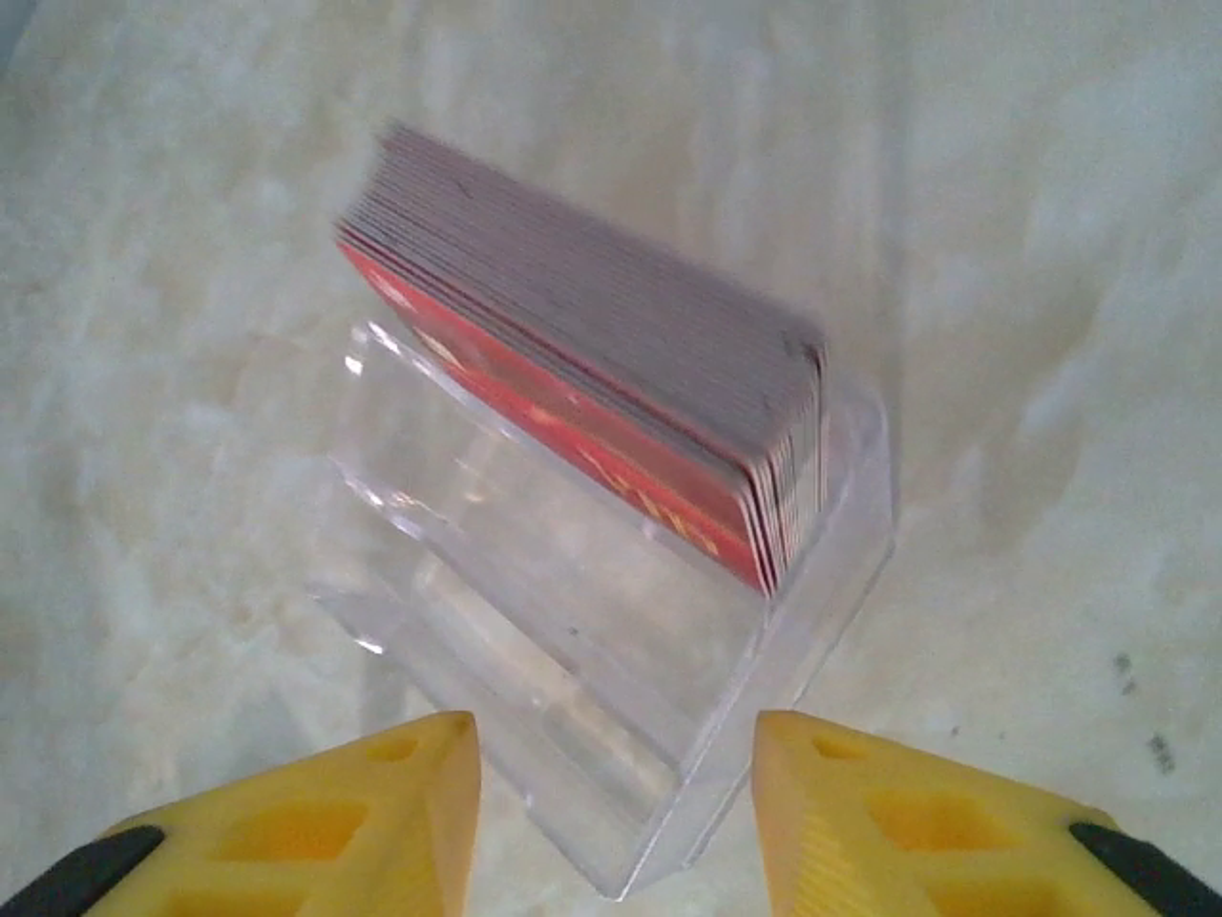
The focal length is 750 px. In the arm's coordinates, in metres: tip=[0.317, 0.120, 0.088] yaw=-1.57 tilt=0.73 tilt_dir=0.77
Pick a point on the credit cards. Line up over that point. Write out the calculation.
Credit cards: at (573, 363)
Going straight down, the gripper lands at: (811, 645)
Gap right in the image ≈ -0.008 m
Gap up in the image ≈ 0.049 m
Image right, in the arm's axes = (cos(yaw), sin(yaw)) = (cos(-1.57), sin(-1.57)) = (0.001, -1.000)
Image up, in the arm's axes = (-sin(yaw), cos(yaw)) = (1.000, 0.001)
Move = gap right · image right + gap up · image up = -0.008 · (0.001, -1.000) + 0.049 · (1.000, 0.001) = (0.049, 0.008) m
Target = tip + move = (0.317, 0.120) + (0.049, 0.008) = (0.366, 0.128) m
Length of the move = √(0.049² + 0.008²) = 0.050 m
Lined up already (within 0.02 m)? 0.050 ≥ 0.02, so no
